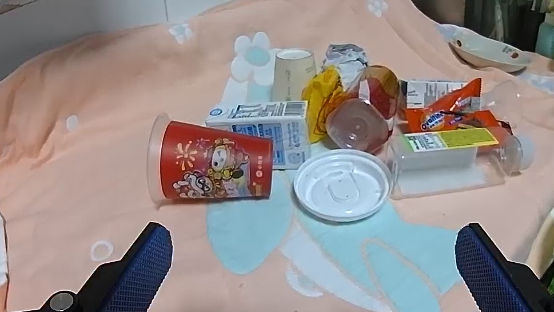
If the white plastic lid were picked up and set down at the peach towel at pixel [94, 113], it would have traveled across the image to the left.
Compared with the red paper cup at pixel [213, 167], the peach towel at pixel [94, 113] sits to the left in the photo.
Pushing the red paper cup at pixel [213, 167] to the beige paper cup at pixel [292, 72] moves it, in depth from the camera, farther
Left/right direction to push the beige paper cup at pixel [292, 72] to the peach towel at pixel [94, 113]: left.
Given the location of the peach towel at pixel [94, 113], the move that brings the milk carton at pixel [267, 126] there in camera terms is 27.6 cm to the left, 2.0 cm up and 8.8 cm forward.
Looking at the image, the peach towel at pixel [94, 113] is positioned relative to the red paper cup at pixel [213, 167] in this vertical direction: up.
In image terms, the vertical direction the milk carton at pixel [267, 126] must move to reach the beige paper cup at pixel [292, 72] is up.
